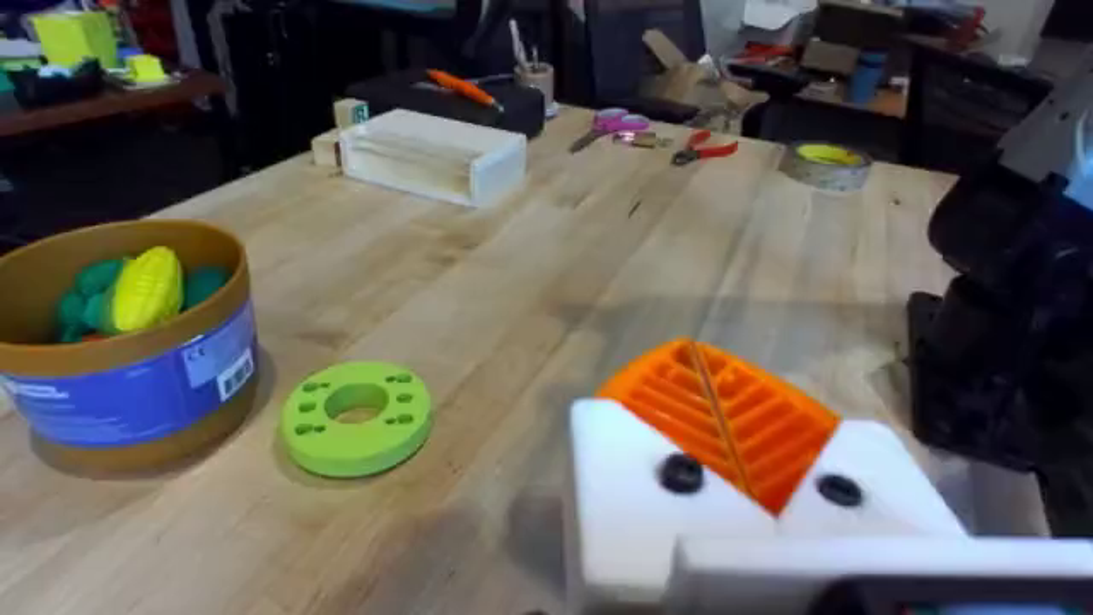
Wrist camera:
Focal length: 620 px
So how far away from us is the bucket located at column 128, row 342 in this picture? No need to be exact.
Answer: 30 centimeters
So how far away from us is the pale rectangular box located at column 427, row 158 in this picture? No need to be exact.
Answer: 68 centimeters
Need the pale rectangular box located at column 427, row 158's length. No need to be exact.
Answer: 21 centimeters
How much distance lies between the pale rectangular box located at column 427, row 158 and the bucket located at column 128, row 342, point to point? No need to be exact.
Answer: 43 centimeters
